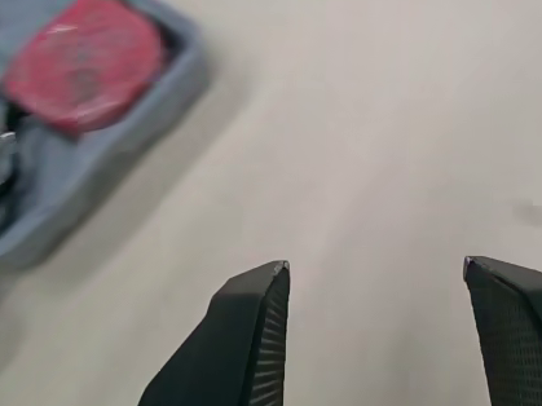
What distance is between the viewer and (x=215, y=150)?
207 mm

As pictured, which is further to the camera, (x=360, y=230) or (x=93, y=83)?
(x=93, y=83)

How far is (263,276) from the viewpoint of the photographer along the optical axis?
0.285 feet

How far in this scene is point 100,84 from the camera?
21.2 centimetres

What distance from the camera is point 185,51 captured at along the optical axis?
0.700 ft

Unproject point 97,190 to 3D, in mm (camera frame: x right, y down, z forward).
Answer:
(-66, -5, 206)

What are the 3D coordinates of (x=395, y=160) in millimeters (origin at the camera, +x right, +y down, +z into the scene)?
(47, -16, 189)

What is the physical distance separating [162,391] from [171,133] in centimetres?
16.1

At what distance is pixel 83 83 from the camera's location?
0.703 feet

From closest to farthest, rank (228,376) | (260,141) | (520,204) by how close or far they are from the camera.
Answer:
(228,376), (520,204), (260,141)

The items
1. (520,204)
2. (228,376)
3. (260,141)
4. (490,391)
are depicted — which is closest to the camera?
(228,376)

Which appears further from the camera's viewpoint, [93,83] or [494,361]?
[93,83]

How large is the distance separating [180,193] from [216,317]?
13.3 cm

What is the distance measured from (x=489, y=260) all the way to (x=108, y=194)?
155mm

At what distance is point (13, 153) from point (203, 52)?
8.6 centimetres

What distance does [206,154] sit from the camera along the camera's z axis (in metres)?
0.207

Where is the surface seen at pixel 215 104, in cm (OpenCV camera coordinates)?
(-2.2, -4.1, 21.7)

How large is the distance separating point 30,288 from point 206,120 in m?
0.091

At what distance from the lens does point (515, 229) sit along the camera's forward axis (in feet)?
0.542

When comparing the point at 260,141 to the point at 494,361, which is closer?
the point at 494,361

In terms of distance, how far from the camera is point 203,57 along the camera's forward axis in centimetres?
21.5

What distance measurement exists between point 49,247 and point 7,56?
97mm

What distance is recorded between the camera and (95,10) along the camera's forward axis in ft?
0.754
